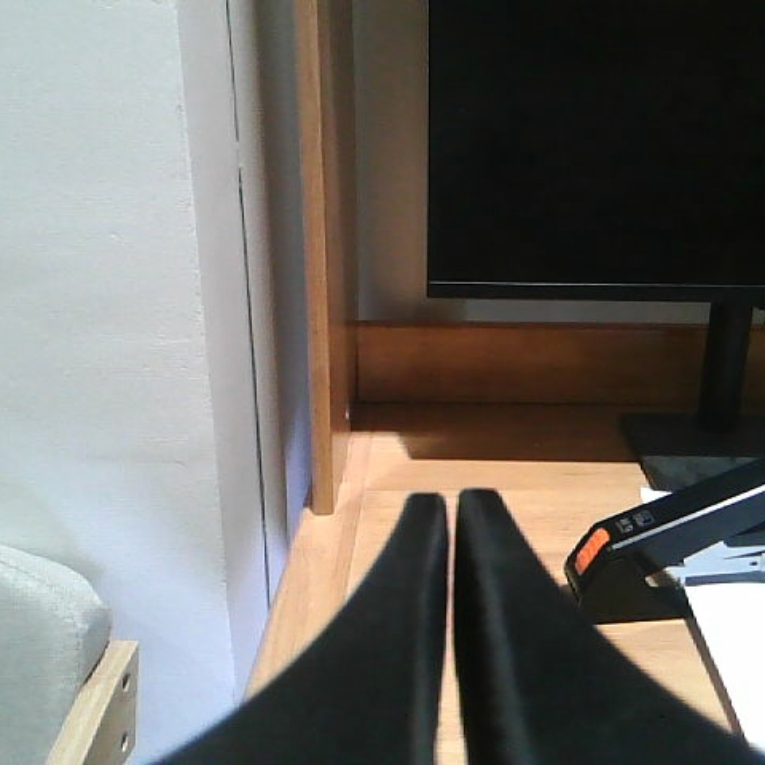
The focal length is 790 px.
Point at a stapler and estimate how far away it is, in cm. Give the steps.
Pixel: (711, 533)
Endpoints: (669, 495), (703, 583)
Size in pixels = √((703 - 669)² + (583 - 495)²) = 94 px
Physical size ≈ 5.9 cm
Distance = focal length · physical size / size in pixels = 790 · 5.9 / 94 = 49.6 cm
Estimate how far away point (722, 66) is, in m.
0.554
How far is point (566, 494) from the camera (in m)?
0.599
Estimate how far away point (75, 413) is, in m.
0.537
